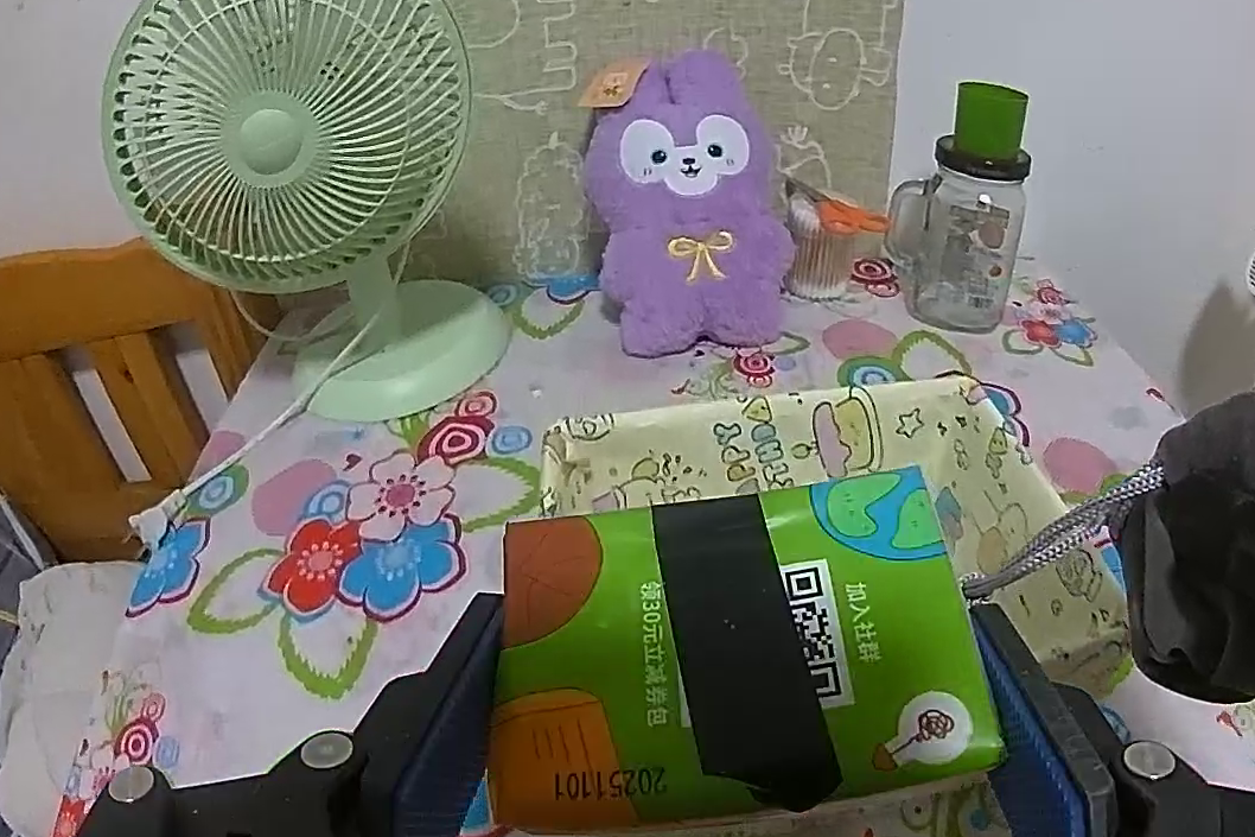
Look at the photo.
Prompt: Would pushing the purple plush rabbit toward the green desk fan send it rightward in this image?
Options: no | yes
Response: no

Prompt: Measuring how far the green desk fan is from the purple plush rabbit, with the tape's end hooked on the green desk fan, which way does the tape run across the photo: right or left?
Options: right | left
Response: right

